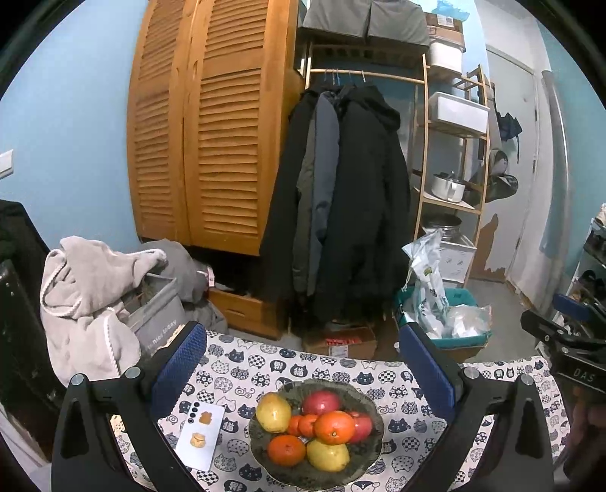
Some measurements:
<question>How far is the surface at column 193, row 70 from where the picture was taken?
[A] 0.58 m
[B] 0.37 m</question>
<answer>A</answer>
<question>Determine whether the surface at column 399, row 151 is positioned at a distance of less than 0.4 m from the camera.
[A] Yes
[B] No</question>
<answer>B</answer>
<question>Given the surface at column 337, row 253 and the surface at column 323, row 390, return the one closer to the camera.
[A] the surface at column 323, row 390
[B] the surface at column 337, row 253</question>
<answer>A</answer>
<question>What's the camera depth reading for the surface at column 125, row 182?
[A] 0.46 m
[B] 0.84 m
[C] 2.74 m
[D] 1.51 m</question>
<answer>B</answer>
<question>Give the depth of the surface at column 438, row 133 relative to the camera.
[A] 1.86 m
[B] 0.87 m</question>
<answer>B</answer>
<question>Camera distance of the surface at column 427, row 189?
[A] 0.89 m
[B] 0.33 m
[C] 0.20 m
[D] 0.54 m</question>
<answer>A</answer>
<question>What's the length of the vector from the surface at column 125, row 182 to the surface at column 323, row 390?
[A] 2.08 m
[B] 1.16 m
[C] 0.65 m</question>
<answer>B</answer>
